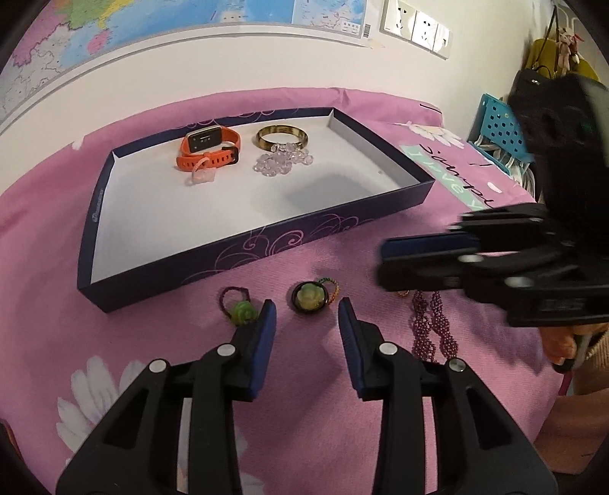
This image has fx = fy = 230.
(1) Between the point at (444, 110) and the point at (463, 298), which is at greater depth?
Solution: point at (444, 110)
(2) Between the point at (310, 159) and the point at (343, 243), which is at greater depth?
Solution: point at (310, 159)
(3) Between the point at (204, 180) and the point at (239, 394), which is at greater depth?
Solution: point at (204, 180)
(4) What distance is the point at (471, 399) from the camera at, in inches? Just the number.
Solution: 1.9
